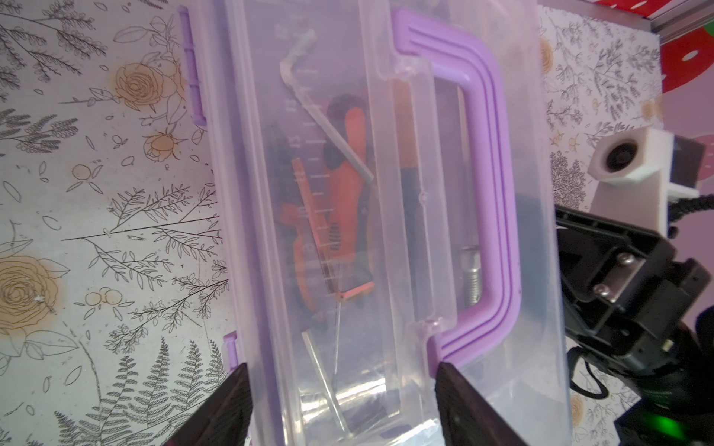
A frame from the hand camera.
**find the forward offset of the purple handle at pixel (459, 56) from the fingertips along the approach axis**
4.9 cm.

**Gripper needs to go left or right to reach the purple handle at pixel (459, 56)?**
Right.

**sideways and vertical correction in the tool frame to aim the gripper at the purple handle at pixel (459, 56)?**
Right by 4.4 cm / up by 10.1 cm.

